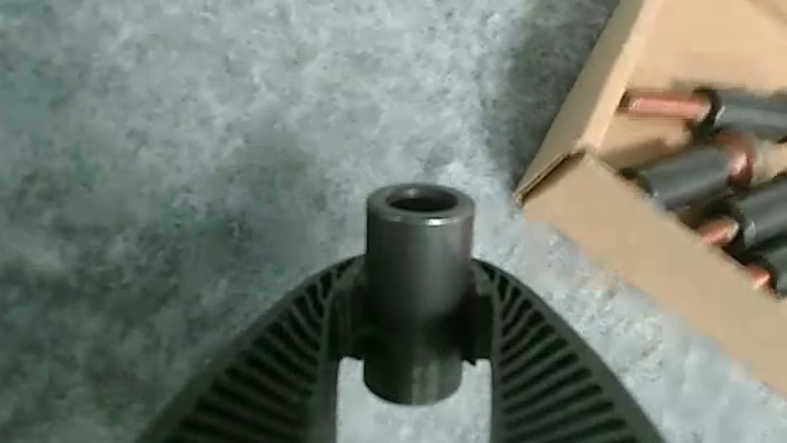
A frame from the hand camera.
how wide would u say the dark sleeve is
0.8 in
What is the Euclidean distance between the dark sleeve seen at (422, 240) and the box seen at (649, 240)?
3.5 in
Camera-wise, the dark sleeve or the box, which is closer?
the dark sleeve
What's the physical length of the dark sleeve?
1.6 in
